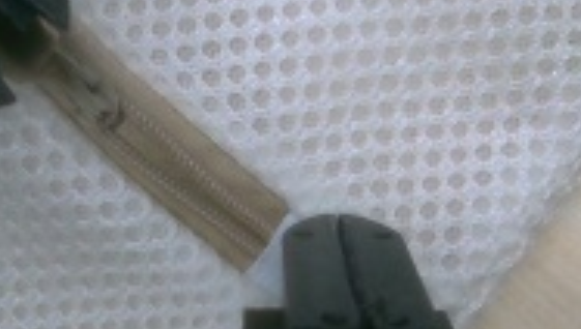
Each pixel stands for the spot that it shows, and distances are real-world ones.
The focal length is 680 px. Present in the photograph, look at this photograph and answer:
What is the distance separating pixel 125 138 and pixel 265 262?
0.102ft

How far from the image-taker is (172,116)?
0.110 metres

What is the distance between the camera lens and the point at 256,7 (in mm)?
110

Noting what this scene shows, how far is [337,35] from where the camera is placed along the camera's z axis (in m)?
0.108

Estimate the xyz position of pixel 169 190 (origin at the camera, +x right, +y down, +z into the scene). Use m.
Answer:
(-0.019, 0.004, 0.106)

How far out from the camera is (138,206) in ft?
0.349

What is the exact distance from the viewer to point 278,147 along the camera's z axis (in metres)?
0.108

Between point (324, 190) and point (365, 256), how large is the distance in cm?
2.4

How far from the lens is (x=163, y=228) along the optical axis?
0.106m

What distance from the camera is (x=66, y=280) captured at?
107 mm

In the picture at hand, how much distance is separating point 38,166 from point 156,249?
0.077ft

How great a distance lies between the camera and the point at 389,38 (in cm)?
10.7

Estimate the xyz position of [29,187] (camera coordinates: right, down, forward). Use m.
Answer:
(-0.042, 0.004, 0.108)

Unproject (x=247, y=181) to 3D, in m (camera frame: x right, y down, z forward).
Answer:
(-0.007, 0.003, 0.107)

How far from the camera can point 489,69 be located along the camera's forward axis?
0.344ft

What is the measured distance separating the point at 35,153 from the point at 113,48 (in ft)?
0.071

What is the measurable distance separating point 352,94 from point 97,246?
0.155ft
